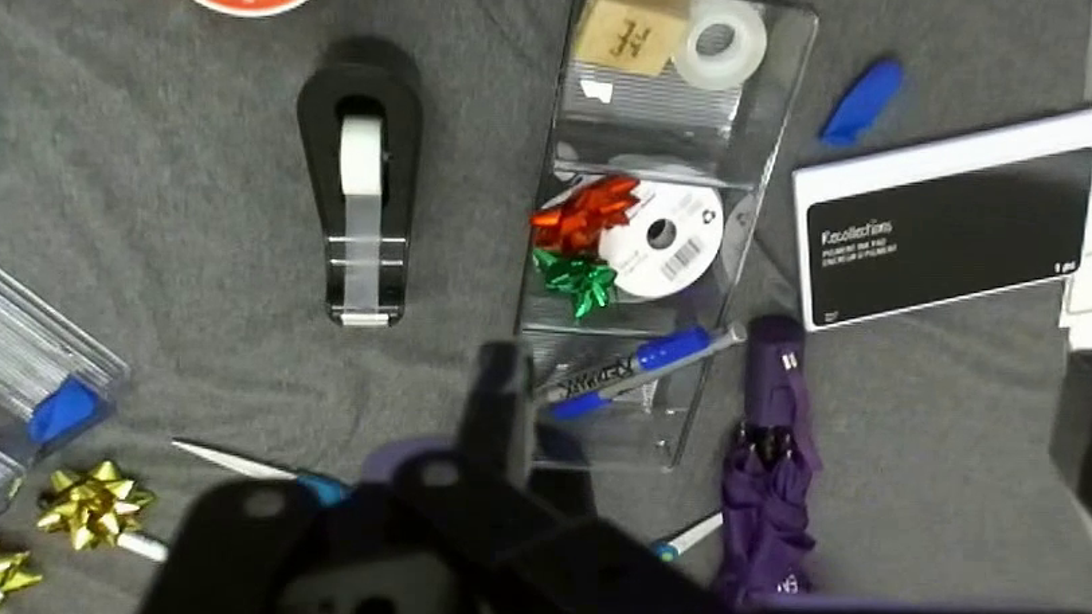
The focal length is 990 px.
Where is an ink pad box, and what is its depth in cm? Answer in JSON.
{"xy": [955, 238], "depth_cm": 66.2}
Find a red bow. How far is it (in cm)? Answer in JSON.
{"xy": [587, 212], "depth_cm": 55.9}
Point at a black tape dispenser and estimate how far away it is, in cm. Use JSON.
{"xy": [404, 163], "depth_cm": 52.7}
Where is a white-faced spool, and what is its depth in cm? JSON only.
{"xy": [701, 223], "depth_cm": 59.7}
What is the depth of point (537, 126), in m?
0.585
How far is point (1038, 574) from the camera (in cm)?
90.5
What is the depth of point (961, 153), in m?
0.624
